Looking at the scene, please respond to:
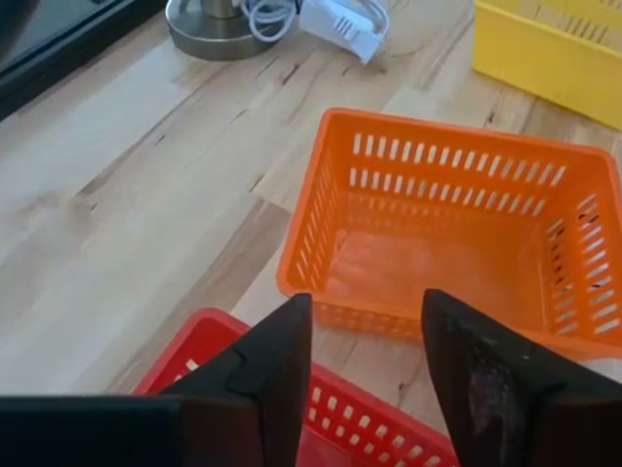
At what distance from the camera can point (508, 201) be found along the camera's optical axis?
0.24 metres

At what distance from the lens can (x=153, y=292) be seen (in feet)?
0.77

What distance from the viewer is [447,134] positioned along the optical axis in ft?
0.71

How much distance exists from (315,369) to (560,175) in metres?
0.17

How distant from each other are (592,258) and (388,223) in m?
0.11

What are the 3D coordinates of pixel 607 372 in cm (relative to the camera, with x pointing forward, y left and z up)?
(20.6, -15.3, -7.2)

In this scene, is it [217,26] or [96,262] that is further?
[217,26]

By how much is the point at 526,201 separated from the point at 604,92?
13.1 centimetres

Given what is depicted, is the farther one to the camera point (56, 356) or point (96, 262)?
point (96, 262)

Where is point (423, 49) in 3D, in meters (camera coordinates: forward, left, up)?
(0.353, -0.096, 0.156)

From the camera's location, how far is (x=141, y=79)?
334 mm

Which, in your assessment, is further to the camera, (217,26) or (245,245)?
(217,26)

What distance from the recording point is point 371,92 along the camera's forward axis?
324 millimetres

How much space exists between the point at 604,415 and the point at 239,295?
20.4 centimetres

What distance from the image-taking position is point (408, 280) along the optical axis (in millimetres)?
235

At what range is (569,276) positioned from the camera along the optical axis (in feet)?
0.69

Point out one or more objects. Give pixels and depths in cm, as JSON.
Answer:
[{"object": "orange basket", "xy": [459, 240], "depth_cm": 24.8}]

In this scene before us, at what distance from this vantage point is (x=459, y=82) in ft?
1.08
